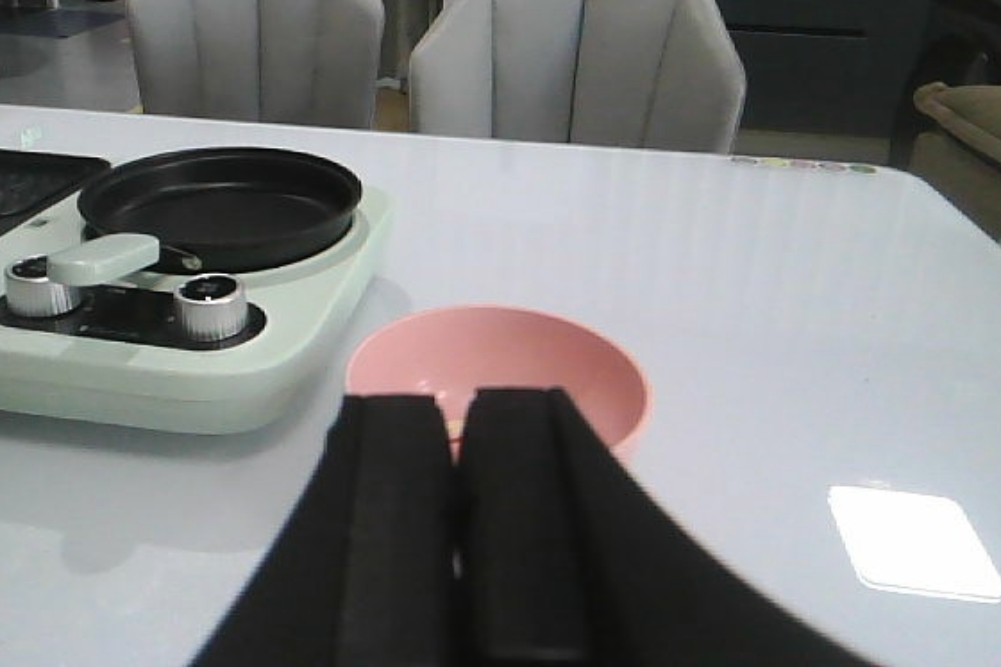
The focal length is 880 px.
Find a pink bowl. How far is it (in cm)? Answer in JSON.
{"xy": [449, 353], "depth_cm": 43.0}
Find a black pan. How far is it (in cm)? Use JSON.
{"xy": [235, 210], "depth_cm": 56.0}
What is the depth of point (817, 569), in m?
0.367
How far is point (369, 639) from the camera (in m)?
0.072
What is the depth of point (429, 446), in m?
0.099
